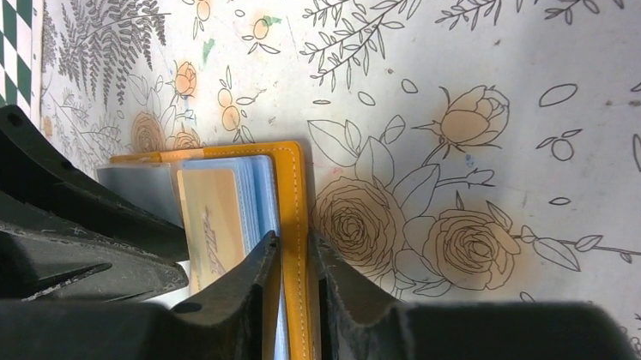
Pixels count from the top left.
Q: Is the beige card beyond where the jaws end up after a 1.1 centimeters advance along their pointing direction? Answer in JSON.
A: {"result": true}
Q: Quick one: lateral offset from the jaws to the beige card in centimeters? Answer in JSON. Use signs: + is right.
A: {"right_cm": -3.9}
